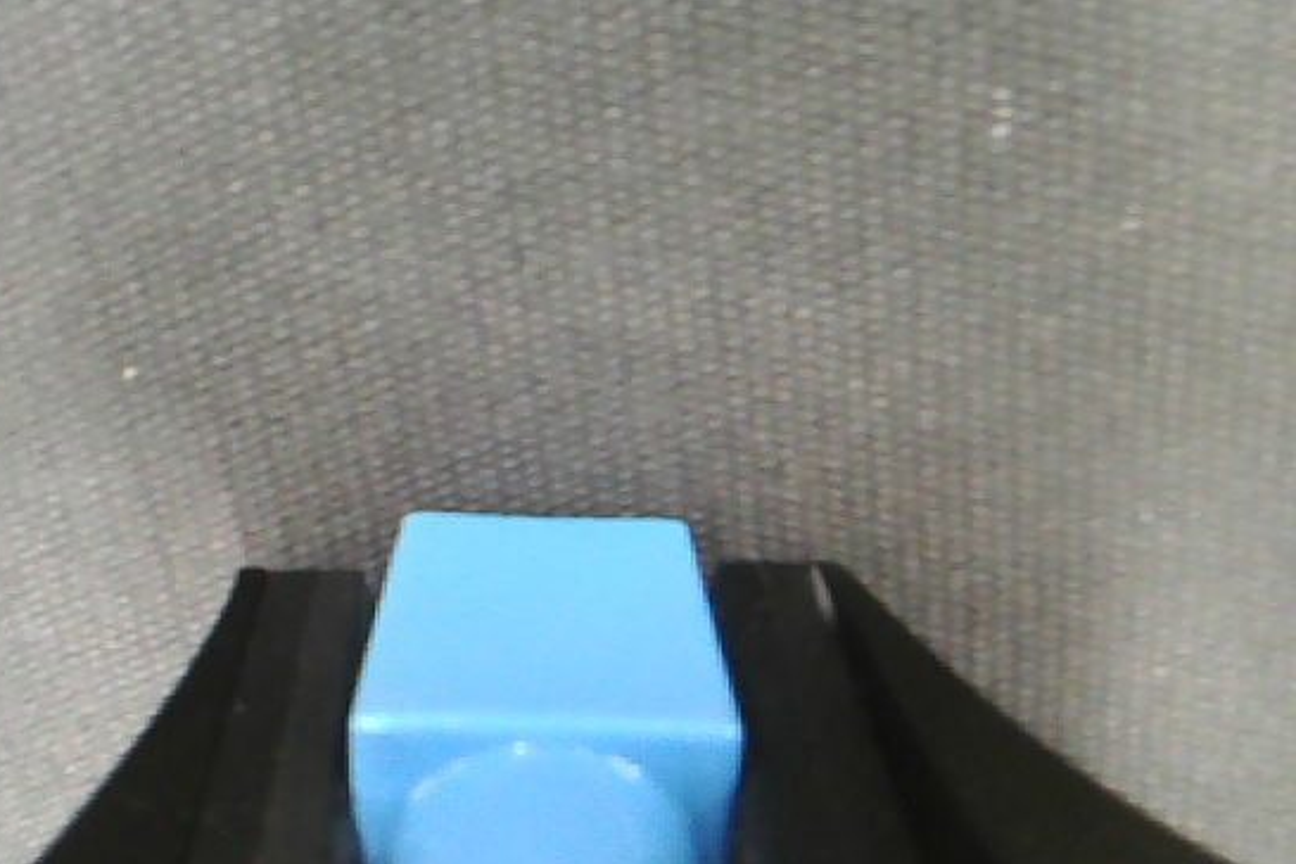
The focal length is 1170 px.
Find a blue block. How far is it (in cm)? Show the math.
Location: (544, 732)
Edge pixels: (350, 728), (739, 728)
Size in the image = 739 − 350 = 389 px
Real size ≈ 2.8 cm
Depth = focal length × real size / size in the image = 1170 × 2.8 / 389 = 8.4 cm
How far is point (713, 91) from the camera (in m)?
0.112
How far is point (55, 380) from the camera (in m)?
0.129
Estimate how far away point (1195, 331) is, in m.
0.113
